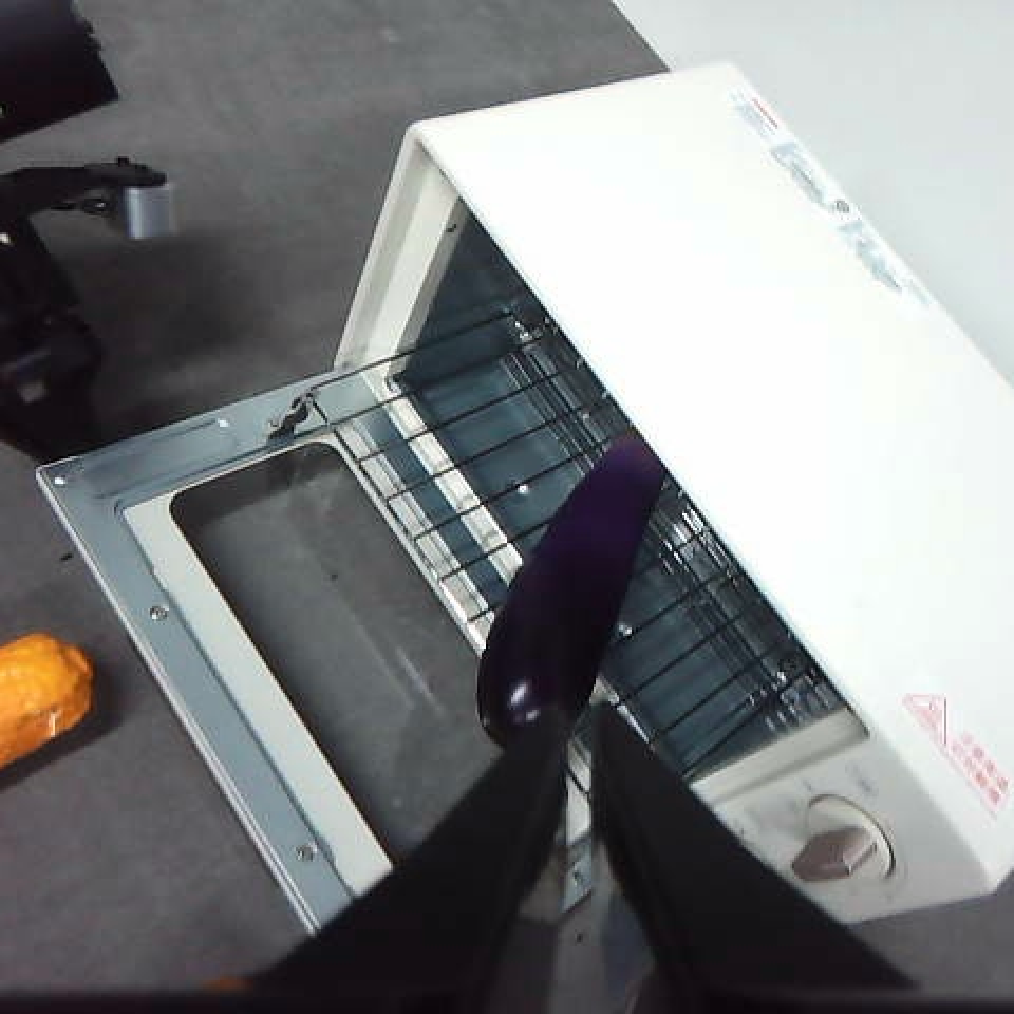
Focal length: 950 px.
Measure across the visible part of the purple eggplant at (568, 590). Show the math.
Actual size ≈ 3.9 cm
Edges: (518, 572), (617, 608)
Size in the image = √((617 - 518)² + (608 - 572)²) = 105 px
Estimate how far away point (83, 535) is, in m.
0.417
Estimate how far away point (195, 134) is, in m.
0.595
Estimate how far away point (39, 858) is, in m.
0.387
